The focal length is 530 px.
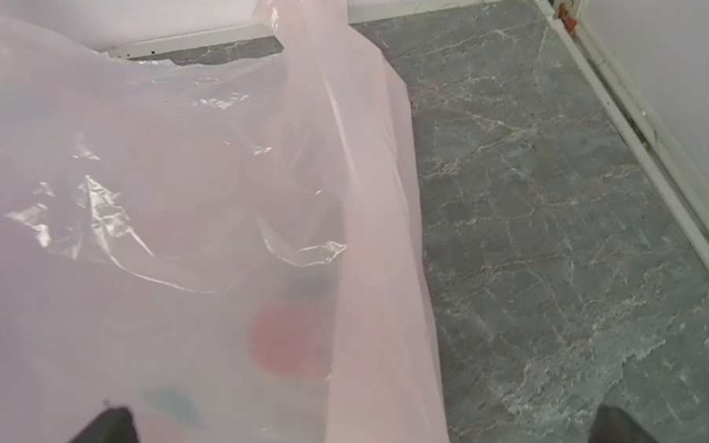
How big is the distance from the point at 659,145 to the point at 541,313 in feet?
0.61

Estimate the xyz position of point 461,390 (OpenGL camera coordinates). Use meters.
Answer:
(0.057, -0.080, -0.293)

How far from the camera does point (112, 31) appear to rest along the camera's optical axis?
0.45m

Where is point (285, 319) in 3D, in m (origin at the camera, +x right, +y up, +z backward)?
(-0.039, -0.050, -0.317)

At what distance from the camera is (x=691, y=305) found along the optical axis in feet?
1.00

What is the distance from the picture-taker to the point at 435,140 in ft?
1.23

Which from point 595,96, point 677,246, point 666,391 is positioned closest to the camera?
point 666,391

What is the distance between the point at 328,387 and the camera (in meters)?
0.29

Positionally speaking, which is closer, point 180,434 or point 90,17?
point 180,434

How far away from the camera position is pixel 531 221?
340 millimetres

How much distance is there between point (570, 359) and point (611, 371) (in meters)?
0.02

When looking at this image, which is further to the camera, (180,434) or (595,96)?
(595,96)

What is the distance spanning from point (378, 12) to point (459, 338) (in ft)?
0.94

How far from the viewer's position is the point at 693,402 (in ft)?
0.93

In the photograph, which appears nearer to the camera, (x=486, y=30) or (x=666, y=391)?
(x=666, y=391)

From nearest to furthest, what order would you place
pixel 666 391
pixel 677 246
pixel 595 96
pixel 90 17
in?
1. pixel 666 391
2. pixel 677 246
3. pixel 595 96
4. pixel 90 17

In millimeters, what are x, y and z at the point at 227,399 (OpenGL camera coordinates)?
(-66, -85, -297)

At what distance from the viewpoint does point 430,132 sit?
1.248 ft

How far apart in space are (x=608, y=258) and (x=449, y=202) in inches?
3.90

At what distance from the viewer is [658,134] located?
1.347 feet

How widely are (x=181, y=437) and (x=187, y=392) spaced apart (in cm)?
2.1

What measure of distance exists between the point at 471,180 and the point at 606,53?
8.17 inches

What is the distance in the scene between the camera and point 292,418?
290 mm
